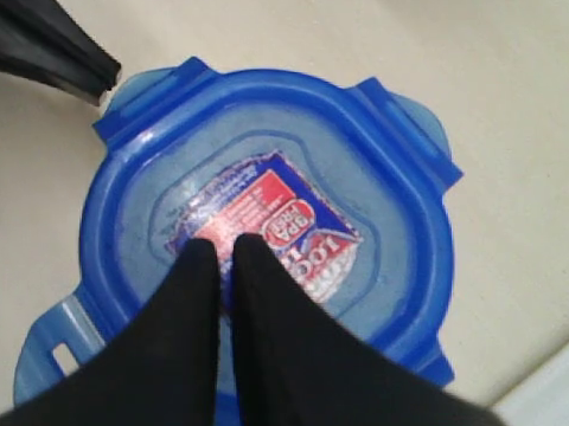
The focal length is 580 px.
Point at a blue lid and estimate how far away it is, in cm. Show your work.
Location: (339, 173)
Edge pixels: (81, 231), (446, 215)
Apparent span = √((446 - 81)² + (231 - 215)²) = 365 px
Physical span ≈ 8.5 cm
Depth = focal length · physical span / apparent span = 580 · 8.5 / 365 = 13.5 cm
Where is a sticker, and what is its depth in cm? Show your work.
Location: (261, 195)
Edge pixels: (207, 183), (325, 301)
Apparent span = √((325 - 207)² + (301 - 183)²) = 167 px
Physical span ≈ 3.8 cm
Depth = focal length · physical span / apparent span = 580 · 3.8 / 167 = 13.2 cm
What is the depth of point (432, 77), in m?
0.330
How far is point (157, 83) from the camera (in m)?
0.153
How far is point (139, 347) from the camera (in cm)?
7.4
